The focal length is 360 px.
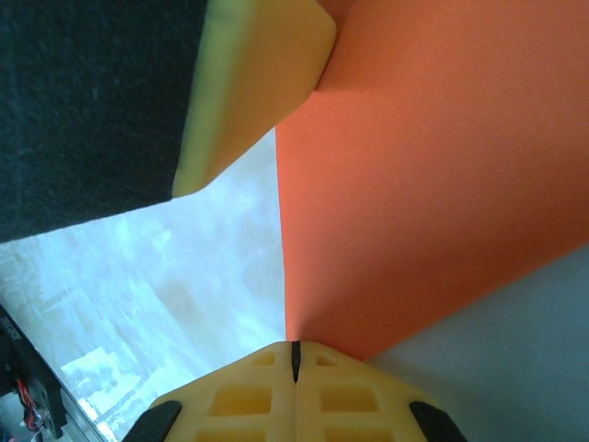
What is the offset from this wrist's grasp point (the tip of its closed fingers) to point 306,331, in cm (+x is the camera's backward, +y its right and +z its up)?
(0.0, 0.3, 0.8)

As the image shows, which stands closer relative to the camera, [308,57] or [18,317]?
[308,57]

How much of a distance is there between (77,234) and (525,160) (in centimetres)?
19.5

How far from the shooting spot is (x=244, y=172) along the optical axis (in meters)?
0.095

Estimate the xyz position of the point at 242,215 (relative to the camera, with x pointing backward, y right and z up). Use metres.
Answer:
(-0.100, -0.014, 0.002)

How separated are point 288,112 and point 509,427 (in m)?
0.073

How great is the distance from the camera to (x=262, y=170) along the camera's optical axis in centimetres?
9.1

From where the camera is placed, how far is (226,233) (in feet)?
0.349

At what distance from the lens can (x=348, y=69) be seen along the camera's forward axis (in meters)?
0.069

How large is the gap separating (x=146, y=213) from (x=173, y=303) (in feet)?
0.117

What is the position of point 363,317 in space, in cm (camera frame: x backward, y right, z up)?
(-8.1, 1.5, -2.1)

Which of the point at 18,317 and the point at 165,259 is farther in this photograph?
the point at 18,317

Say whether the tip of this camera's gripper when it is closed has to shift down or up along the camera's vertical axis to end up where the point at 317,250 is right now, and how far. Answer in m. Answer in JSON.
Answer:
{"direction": "up", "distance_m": 0.029}

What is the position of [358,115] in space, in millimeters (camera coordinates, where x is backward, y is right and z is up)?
(-71, 12, 21)

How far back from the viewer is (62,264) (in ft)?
0.695

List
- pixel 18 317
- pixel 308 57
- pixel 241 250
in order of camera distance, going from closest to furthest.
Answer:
pixel 308 57 < pixel 241 250 < pixel 18 317

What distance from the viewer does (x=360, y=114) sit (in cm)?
7.0

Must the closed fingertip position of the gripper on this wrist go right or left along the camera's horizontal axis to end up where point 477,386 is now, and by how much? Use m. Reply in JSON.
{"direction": "right", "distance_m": 0.035}

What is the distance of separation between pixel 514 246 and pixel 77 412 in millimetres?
348

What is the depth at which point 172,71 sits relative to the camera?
0.129 feet

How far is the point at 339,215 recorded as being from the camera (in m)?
0.080

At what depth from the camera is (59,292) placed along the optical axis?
0.231 m

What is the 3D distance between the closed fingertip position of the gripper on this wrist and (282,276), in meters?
0.022

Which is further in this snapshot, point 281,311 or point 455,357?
point 281,311

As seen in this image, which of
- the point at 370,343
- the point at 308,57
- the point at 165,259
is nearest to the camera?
the point at 308,57

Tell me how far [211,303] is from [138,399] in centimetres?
11.1

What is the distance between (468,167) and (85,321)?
0.747 feet
